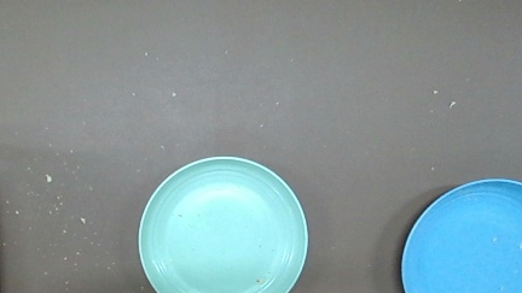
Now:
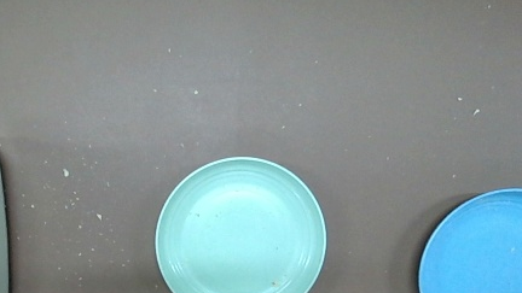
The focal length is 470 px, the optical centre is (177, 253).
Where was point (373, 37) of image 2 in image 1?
[347, 34]
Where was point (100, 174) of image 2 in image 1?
[83, 178]
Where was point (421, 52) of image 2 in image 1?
[395, 47]
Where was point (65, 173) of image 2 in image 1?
[48, 178]
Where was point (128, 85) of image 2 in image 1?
[107, 89]
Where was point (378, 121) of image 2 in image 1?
[356, 116]
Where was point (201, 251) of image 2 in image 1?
[185, 251]
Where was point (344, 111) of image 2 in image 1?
[322, 108]
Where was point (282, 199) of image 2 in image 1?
[263, 197]
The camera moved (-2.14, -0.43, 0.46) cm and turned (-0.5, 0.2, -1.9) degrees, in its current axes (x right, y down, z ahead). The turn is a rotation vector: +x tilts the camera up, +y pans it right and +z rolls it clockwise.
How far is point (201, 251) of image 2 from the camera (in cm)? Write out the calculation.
Match in image 1: (185, 251)
Lens distortion: small
Without the rotation = (185, 251) rotated by (0.5, -0.2, 1.9) degrees = (183, 247)
Parallax in x = 183 − 201 = -18 px
Pixels from centre = 183 − 177 = 6 px
Depth = (focal length × move right − pixels from centre × move ahead) ÷ parallax = (470 × (-2.14) − 6 × 0.46) ÷ (-18) = (-1005.8 − 2.76) ÷ (-18) = -1008.56 ÷ (-18) = 56.0 cm
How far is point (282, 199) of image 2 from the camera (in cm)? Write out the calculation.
Match in image 1: (263, 197)
Lens distortion: small
Without the rotation = (263, 197) rotated by (0.5, -0.2, 1.9) degrees = (263, 196)
Parallax in x = 263 − 282 = -19 px
Pixels from centre = 263 − 177 = 86 px
Depth = (focal length × move right − pixels from centre × move ahead) ÷ parallax = (470 × (-2.14) − 86 × 0.46) ÷ (-19) = (-1005.8 − 39.56) ÷ (-19) = -1045.36 ÷ (-19) = 55.0 cm
